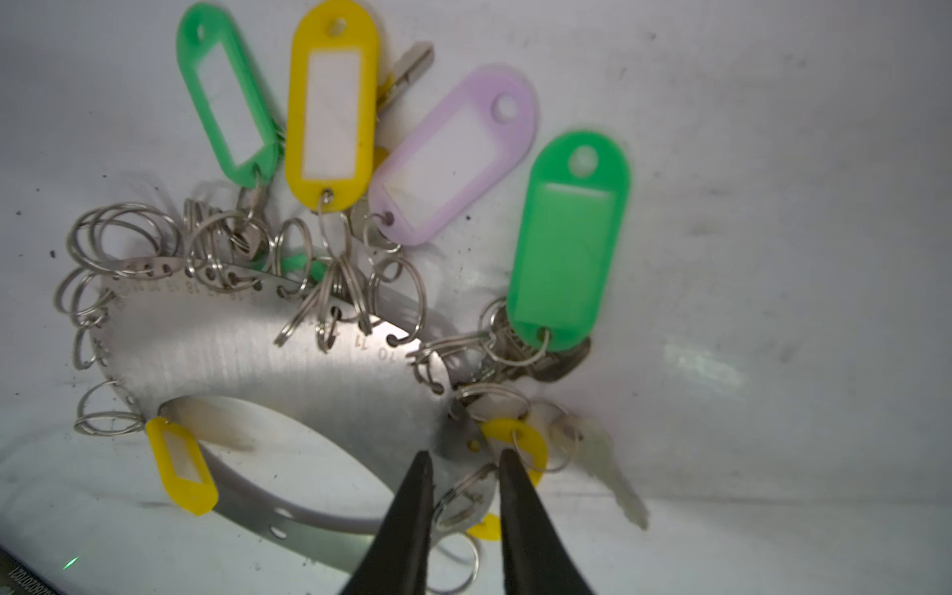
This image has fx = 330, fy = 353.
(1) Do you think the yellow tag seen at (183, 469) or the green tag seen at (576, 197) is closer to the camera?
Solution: The green tag is closest.
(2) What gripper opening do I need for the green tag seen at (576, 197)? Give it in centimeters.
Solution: It measures about 2.2cm.
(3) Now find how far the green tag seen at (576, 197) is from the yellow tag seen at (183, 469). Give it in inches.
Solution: It's about 6.9in.
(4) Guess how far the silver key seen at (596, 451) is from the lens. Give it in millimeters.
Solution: The silver key seen at (596, 451) sits about 94mm away.
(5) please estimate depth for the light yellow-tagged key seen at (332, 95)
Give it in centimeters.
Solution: Depth: 8.3cm.
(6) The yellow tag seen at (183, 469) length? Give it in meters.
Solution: Around 0.041m, longest side.
